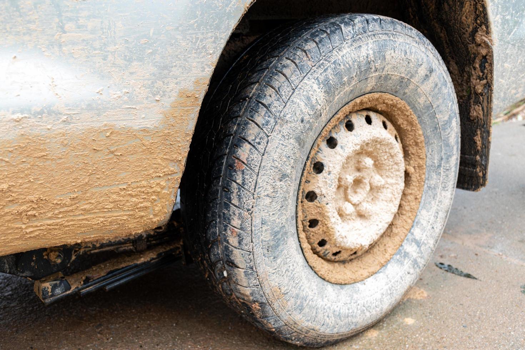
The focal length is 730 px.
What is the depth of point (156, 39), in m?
1.29
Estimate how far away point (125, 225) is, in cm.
139.9
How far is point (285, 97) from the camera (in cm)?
148.9
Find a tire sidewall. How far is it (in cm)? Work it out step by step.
Pixel: (290, 158)
Endpoints: (304, 335), (401, 34)
Size in pixels = sqrt((401 - 304)^2 + (335 - 34)^2) = 316 px
Physical size ≈ 71.0 cm
Distance from the camera = focal length * physical size / size in pixels = 730 * 71.0 / 316 = 164.0 cm
